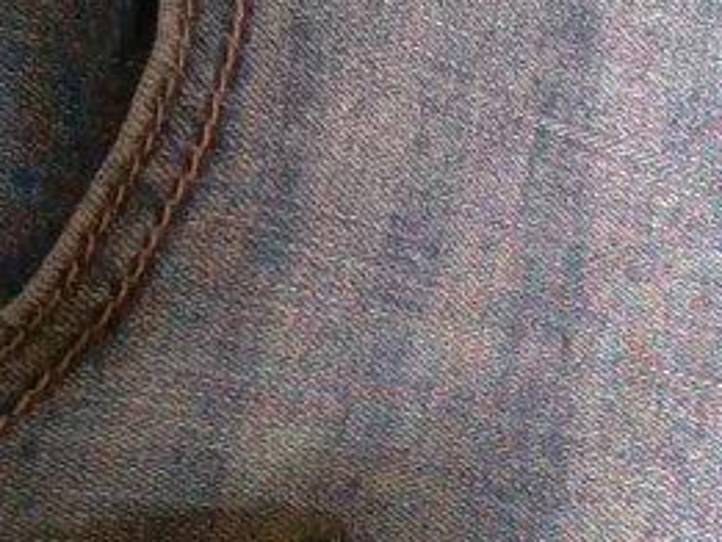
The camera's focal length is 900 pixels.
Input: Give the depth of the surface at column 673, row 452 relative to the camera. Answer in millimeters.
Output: Close to 106 mm.
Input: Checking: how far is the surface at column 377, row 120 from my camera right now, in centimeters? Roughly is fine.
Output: Around 10 cm.
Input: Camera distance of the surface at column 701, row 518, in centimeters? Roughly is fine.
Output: 11 cm.
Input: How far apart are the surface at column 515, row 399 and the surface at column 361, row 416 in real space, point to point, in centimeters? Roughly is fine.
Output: About 2 cm.
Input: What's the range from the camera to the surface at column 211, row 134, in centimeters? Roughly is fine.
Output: Roughly 9 cm.
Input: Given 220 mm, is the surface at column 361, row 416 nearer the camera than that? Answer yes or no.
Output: yes
